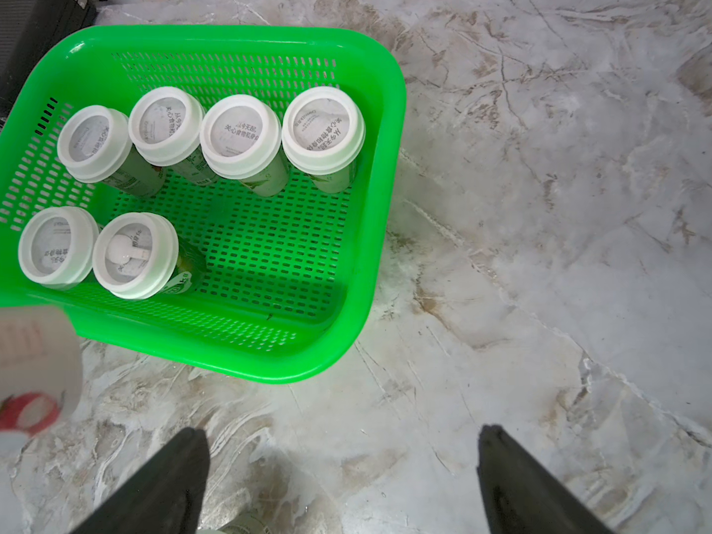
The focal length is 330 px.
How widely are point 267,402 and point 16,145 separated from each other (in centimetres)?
33.1

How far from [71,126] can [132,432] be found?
282 millimetres

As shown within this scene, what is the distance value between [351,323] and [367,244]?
0.05 m

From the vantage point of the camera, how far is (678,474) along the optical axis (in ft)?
0.86

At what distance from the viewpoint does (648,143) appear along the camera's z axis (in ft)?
1.04

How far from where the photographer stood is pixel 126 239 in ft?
0.92

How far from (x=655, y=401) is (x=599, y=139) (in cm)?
21.6

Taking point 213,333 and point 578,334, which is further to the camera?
point 578,334

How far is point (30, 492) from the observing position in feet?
1.06

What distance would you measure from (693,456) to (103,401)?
20.15 inches

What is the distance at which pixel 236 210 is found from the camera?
35.3cm

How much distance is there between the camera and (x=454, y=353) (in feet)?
0.98

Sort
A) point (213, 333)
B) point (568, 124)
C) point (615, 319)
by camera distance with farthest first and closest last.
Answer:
point (568, 124) → point (615, 319) → point (213, 333)

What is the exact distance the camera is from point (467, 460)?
0.28m

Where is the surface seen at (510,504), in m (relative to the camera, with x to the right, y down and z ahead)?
(0.036, 0.052, 0.083)

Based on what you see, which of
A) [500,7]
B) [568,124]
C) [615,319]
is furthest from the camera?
[500,7]

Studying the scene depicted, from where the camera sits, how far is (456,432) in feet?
0.94

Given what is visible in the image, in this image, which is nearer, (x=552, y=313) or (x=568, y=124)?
(x=552, y=313)

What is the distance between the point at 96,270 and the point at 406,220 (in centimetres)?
27.6

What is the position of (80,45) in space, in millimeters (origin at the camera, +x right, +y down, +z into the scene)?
(-278, -208, 317)

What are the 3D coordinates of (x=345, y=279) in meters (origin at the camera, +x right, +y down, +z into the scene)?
(-0.011, 0.010, 0.321)

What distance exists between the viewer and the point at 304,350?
222mm
